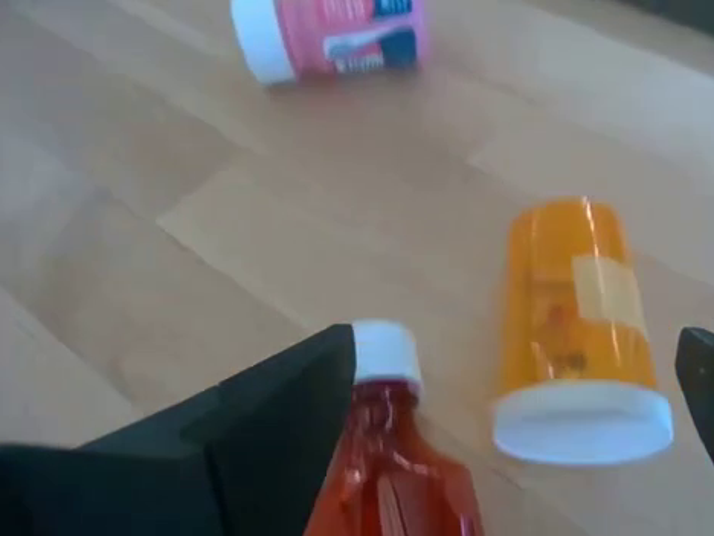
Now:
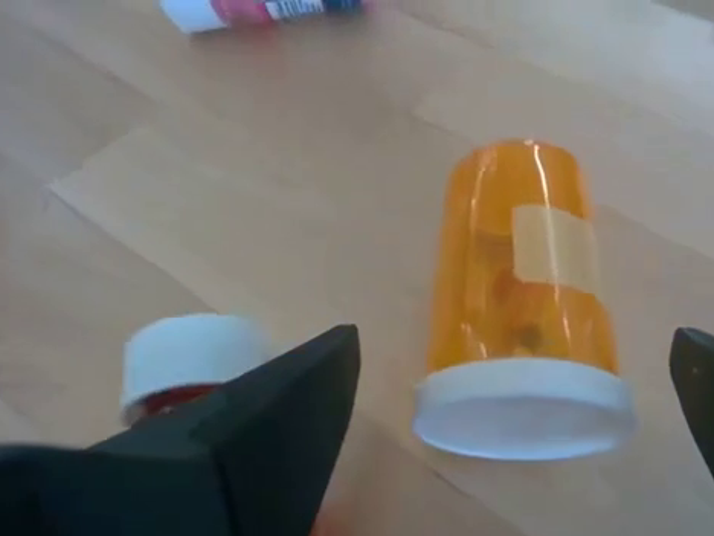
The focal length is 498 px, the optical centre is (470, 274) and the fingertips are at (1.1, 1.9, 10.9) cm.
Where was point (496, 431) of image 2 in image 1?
[562, 440]
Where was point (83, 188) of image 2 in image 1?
[182, 223]
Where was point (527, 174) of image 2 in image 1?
[582, 229]
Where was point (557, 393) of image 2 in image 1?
[613, 407]
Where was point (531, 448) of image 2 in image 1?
[590, 454]
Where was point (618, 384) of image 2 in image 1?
[658, 399]
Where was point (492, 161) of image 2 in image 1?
[550, 216]
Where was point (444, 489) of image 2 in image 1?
[516, 491]
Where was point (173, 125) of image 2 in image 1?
[256, 170]
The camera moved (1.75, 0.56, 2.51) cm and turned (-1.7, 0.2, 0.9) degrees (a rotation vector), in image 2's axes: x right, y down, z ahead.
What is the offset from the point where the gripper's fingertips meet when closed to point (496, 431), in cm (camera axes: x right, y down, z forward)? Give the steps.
Same point in image 1: (562, 440)
Lens distortion: small
Corrected for the turn = (562, 440) rotated by (1.7, -0.2, -0.9) degrees = (562, 422)
Shift in x = 562 - 496 = 66 px
Pixels from centre = 562 - 470 = 92 px
Depth = (focal length * move right - pixels from centre * move ahead) / shift = (498 * 1.75 - 92 * 2.51) / 66 = (871.5 - 230.92) / 66 = 640.58 / 66 = 9.7 cm
Right of the camera = (x - centre x) * depth / focal length = (496 - 470) * 9.7 / 498 = 0.5 cm
Down from the camera = (y - centre y) * depth / focal length = (431 - 274) * 9.7 / 498 = 3.1 cm
From the fingertips = (right, down, depth) - fingertips = (0.5, 3.1, 9.7) - (1.1, 1.9, 10.9) = (-0.6, 1.2, -1.2) cm
Between the fingers? yes
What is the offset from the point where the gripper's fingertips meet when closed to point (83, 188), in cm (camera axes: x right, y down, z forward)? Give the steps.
Same point in image 1: (182, 223)
Lens distortion: small
Corrected for the turn = (182, 223) rotated by (1.7, -0.2, -0.9) degrees = (178, 212)
Shift in x = 178 - 83 = 95 px
Pixels from centre = 178 - 470 = -292 px
Depth = (focal length * move right - pixels from centre * move ahead) / shift = (498 * 1.75 - (-292) * 2.51) / 95 = (871.5 - (-732.92)) / 95 = 1604.42 / 95 = 16.9 cm
Right of the camera ~ -13.4 cm
Down from the camera ~ -2.9 cm
From the fingertips = (right, down, depth) - fingertips = (-13.4, -2.9, 16.9) - (1.1, 1.9, 10.9) = (-14.5, -4.8, 6.0) cm
Between the fingers? no
